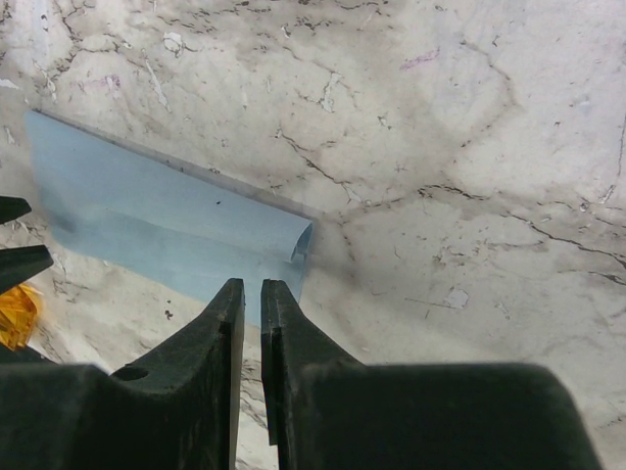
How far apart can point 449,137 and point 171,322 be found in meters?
0.153

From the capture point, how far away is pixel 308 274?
170mm

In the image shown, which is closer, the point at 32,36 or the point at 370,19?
the point at 370,19

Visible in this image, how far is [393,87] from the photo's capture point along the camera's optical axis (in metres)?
0.131

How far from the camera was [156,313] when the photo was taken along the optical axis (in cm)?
21.3

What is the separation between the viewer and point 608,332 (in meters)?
0.140

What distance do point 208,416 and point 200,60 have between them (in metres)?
0.122

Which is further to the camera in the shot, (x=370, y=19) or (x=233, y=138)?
(x=233, y=138)

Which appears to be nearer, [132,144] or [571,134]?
[571,134]

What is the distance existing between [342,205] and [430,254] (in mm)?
33

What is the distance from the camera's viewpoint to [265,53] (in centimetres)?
14.0

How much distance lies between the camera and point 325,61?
5.31 inches

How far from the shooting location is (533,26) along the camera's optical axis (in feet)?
0.374

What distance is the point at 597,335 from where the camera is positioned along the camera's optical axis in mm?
142

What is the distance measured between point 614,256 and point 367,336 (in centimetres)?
8.3

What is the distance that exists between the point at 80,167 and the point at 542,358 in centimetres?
19.5

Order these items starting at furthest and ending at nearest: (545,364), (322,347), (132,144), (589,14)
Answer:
(132,144) → (545,364) → (589,14) → (322,347)

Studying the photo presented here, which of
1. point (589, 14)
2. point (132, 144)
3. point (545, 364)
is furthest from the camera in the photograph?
point (132, 144)

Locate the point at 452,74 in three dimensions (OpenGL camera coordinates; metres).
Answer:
(0.038, 0.044, -0.125)

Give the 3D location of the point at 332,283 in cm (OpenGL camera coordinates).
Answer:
(0.7, -1.8, -16.8)

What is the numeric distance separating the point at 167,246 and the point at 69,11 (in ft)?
0.323

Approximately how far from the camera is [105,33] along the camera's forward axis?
0.513 feet

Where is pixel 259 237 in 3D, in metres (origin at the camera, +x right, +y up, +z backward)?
(-0.020, -0.001, -0.163)
